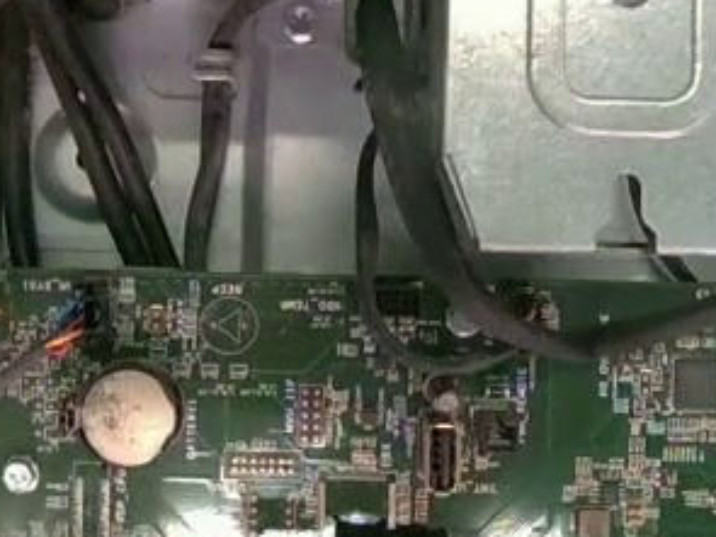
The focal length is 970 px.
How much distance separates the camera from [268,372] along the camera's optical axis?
21.2 cm

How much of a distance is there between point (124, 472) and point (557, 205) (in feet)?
0.41

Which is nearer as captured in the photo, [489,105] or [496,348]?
[489,105]

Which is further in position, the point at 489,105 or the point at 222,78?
the point at 222,78

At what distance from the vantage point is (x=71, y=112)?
213 millimetres

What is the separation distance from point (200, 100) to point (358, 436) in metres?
0.09

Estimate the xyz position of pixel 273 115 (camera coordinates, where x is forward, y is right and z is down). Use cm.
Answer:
(22.3, -2.0, -3.6)

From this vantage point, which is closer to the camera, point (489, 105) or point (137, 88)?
point (489, 105)

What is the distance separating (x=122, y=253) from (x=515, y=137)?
0.12 metres

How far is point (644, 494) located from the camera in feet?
0.71

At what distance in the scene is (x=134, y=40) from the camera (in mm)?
222

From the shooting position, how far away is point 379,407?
0.21m

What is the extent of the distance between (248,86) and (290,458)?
8.5 cm

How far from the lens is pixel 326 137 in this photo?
22.4 centimetres

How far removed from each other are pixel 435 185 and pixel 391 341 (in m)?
0.08

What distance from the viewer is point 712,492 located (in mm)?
219

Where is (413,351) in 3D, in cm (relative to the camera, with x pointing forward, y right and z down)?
(21.4, 1.2, 1.8)

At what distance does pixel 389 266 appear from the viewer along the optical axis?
0.22 meters

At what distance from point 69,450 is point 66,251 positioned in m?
0.05

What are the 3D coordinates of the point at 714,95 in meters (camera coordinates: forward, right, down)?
(0.129, 0.048, -0.023)

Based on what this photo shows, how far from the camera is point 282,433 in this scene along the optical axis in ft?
0.70
